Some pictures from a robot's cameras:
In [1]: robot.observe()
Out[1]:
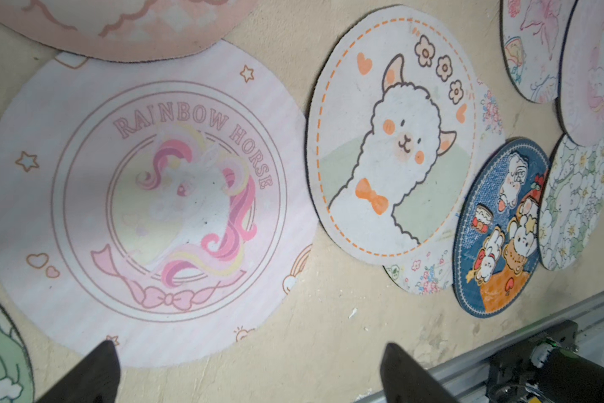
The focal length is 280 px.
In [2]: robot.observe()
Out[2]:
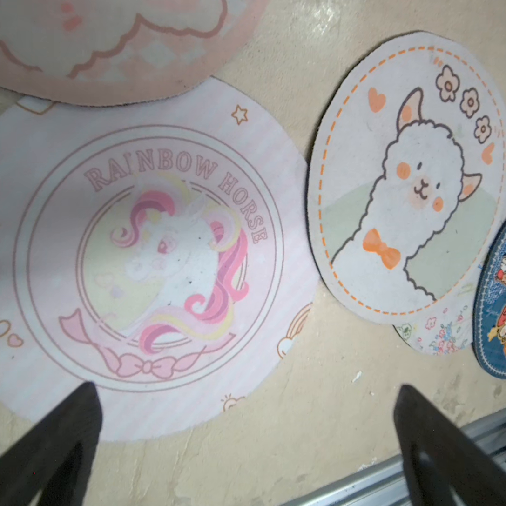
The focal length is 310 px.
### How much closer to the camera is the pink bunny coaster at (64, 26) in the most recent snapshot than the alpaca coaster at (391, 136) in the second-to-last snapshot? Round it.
0.09 metres.

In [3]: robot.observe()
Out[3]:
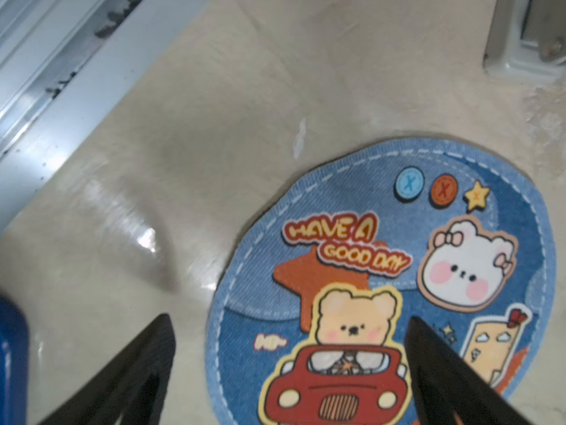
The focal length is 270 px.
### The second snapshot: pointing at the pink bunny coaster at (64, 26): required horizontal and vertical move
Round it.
Left by 0.08 metres, then up by 0.10 metres.

